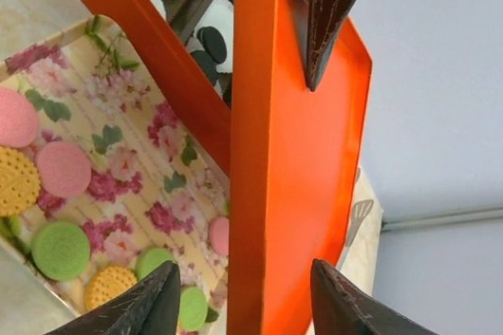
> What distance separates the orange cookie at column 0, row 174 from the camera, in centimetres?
It's about 27.5 centimetres away.
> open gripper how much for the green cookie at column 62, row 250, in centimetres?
That'd be about 4.2 centimetres.
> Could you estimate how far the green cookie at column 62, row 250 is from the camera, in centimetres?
It's about 30.4 centimetres away.
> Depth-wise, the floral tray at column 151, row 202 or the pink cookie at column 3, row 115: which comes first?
The pink cookie is in front.
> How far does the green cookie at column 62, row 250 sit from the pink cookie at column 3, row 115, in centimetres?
Estimated: 10.4 centimetres.
